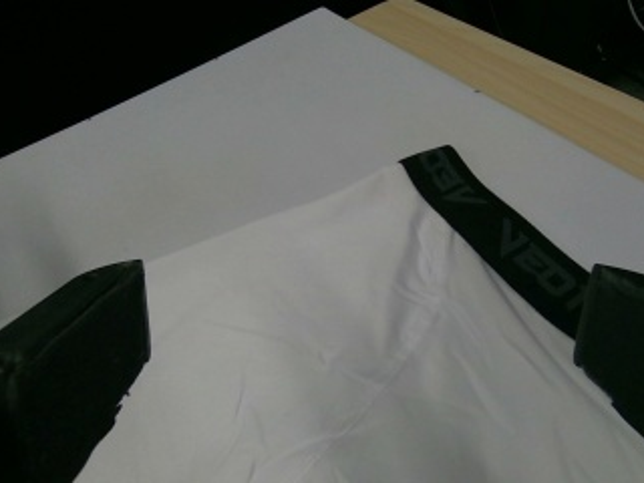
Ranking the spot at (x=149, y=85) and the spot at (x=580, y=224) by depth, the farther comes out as the spot at (x=149, y=85).
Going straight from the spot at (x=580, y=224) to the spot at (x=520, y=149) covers 7 centimetres.
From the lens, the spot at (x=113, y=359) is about 7 centimetres away.
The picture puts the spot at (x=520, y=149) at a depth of 28 centimetres.
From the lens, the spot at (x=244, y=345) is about 23 centimetres away.
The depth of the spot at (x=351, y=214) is 27 centimetres.
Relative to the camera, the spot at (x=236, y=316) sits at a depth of 24 centimetres.
